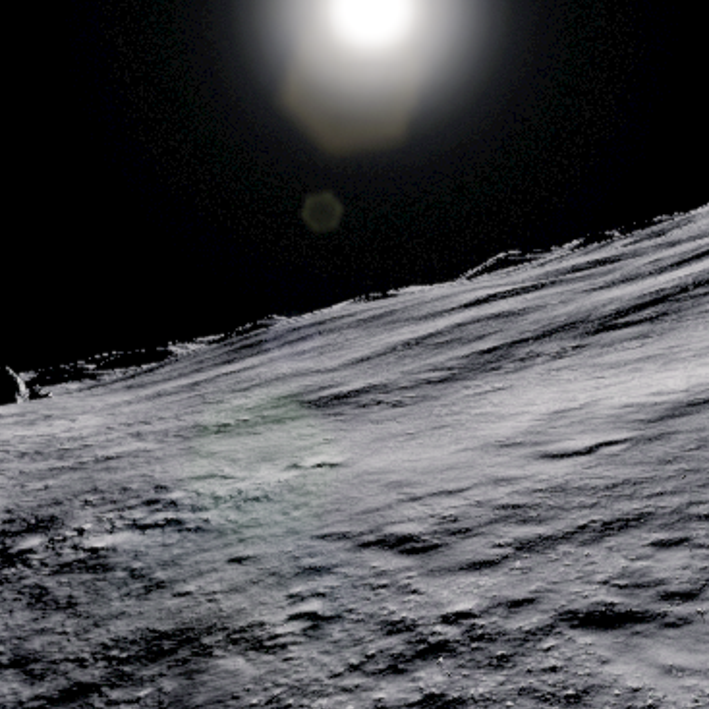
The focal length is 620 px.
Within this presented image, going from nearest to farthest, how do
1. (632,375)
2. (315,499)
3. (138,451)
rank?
(315,499)
(632,375)
(138,451)

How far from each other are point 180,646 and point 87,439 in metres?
29.5

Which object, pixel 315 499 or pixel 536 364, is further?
pixel 536 364

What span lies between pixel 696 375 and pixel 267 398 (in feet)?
77.4

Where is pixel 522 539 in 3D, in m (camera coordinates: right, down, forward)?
(2.68, 2.93, 10.86)

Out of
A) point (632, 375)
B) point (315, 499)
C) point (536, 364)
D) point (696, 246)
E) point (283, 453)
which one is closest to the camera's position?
point (315, 499)

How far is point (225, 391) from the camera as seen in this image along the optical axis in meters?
48.0

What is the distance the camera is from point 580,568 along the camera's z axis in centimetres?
943

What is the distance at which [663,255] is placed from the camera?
2270 inches

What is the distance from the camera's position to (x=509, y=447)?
16.3 metres

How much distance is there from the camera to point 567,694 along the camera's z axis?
708 cm

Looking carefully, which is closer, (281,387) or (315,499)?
(315,499)

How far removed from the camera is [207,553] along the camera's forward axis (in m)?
14.8

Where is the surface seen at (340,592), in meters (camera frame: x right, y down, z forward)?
(-0.29, 3.85, 10.93)

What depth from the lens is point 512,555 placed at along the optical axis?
1042cm

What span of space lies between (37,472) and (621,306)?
30.8m

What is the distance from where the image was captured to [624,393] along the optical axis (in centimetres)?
1847

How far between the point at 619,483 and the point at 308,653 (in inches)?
248

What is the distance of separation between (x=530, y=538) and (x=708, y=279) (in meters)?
27.4

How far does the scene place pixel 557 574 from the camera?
9463 millimetres

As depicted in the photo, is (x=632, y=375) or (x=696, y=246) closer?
(x=632, y=375)

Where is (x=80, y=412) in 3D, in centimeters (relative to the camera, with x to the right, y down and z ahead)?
(-2768, 563, 6147)

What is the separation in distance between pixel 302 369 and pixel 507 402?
28.4 metres
